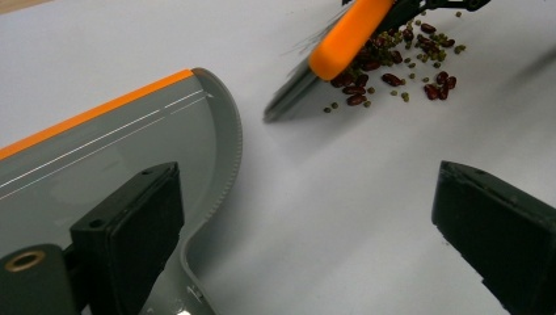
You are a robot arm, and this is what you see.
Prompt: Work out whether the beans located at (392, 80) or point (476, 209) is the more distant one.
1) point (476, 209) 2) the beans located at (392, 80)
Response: 2

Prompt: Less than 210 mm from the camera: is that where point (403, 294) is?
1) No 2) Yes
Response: 2

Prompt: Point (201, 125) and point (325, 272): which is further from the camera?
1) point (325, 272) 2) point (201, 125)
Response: 2

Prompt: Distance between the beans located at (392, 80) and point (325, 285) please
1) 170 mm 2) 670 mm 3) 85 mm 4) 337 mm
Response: 1

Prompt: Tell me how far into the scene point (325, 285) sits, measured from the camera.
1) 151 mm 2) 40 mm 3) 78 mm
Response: 1

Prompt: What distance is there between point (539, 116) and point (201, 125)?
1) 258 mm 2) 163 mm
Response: 1

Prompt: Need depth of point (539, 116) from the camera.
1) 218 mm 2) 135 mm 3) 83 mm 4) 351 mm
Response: 1

